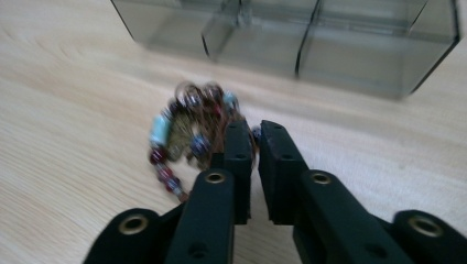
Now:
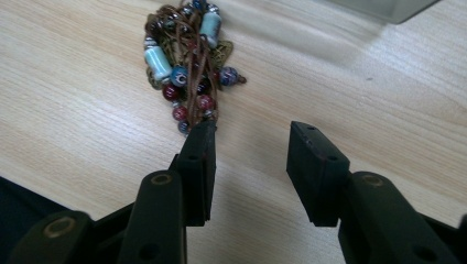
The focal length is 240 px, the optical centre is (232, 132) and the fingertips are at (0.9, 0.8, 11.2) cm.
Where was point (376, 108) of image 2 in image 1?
[422, 169]
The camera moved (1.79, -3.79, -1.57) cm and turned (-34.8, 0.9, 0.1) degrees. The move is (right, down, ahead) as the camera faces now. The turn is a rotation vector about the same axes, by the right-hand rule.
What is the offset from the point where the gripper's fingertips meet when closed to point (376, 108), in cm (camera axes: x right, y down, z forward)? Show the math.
In image 1: (422, 169)
Lens distortion: small
Corrected for the turn = (422, 169) rotated by (34.8, -0.9, -0.1) degrees = (434, 15)
Disparity in y = 15 - 108 = -93 px
Pixels from centre = 15 - 132 = -117 px
Depth = (focal length * move down - pixels from centre * move ahead) / disparity = (240 * (-3.79) - (-117) * (-1.57)) / (-93) = (-909.6 - 183.69) / (-93) = -1093.29 / (-93) = 11.8 cm
Right of the camera = (x - centre x) * depth / focal length = (376 - 232) * 11.8 / 240 = 7.1 cm
Down from the camera = (y - centre y) * depth / focal length = (108 - 132) * 11.8 / 240 = -1.2 cm
From the fingertips = (right, down, depth) - fingertips = (7.1, -1.2, 11.8) - (0.9, 0.8, 11.2) = (6.2, -2.0, 0.6) cm
Between the fingers? no
